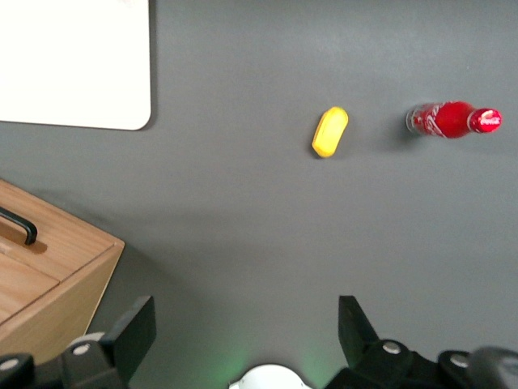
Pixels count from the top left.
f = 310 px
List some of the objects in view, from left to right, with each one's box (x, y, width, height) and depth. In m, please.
wooden box: [0, 180, 124, 184], 0.428 m
white rectangular board: [0, 0, 151, 130], 0.523 m
red soda bottle: [406, 101, 96, 38], 0.402 m

